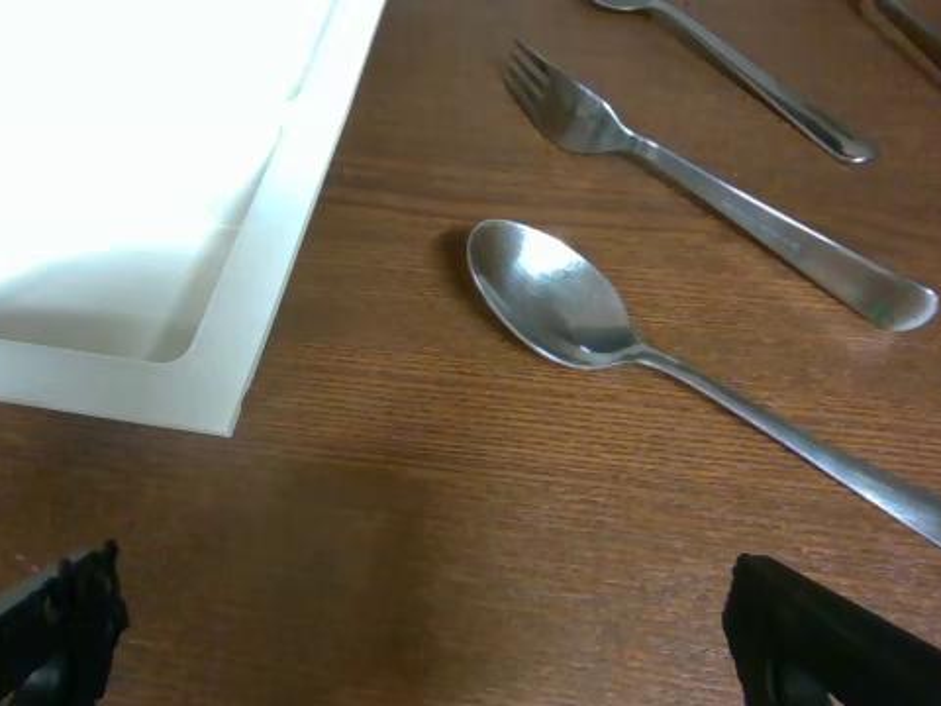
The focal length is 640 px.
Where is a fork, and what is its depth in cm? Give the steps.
Location: (577, 120)
Edges: (506, 73), (920, 324)
Size in pixels = √((920 − 506)² + (324 − 73)²) = 484 px
Real size ≈ 19.4 cm
Distance from the camera = focal length × real size / size in pixels = 640 × 19.4 / 484 = 25.7 cm
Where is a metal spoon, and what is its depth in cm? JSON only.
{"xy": [808, 118], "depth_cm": 27.2}
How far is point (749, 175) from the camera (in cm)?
26.0
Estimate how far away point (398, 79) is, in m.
0.297
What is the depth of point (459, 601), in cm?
17.8
